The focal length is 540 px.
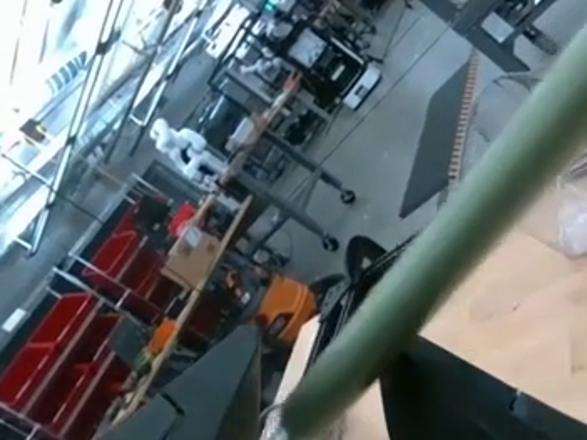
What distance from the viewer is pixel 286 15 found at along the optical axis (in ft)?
16.028

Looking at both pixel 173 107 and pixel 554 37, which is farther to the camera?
pixel 173 107

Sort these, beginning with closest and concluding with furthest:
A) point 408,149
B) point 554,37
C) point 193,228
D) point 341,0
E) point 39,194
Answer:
point 554,37 → point 193,228 → point 408,149 → point 39,194 → point 341,0

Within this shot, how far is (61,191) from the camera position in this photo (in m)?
4.496

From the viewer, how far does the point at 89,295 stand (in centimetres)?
410.3

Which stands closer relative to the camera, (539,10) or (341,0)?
(539,10)

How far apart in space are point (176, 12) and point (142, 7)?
294mm

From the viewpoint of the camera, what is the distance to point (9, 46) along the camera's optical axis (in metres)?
4.174

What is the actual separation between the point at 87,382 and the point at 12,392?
1.656 feet

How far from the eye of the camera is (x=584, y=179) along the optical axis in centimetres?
49.5

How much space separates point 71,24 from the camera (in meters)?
4.677

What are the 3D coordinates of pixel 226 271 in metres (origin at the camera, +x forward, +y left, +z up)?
(3.359, 0.420, -0.325)

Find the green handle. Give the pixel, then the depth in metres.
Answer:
(480, 184), 0.073 metres

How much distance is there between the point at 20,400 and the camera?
345.1cm

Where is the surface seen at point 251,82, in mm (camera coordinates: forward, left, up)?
(4875, 377, 1209)

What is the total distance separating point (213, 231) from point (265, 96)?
5.596ft

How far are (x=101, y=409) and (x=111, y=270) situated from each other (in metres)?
1.167

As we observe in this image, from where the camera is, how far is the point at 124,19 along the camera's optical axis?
467.2cm
